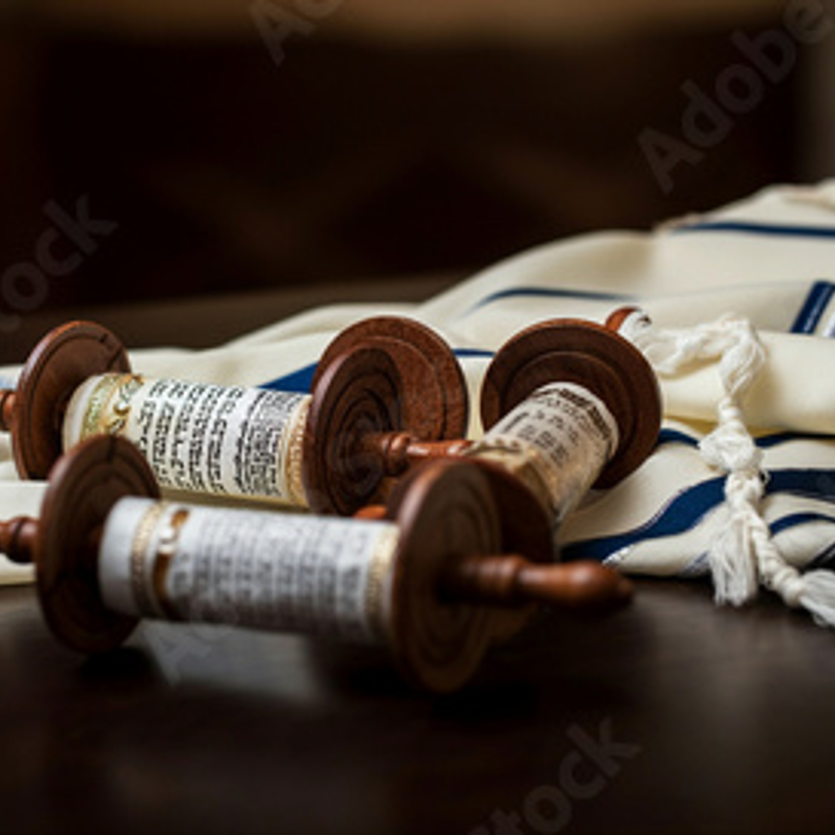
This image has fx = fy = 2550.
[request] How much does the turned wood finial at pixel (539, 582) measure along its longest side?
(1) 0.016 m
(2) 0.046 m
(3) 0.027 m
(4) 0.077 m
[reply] 2
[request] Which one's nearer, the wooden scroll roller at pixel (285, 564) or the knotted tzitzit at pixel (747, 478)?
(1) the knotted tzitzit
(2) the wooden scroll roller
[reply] 2
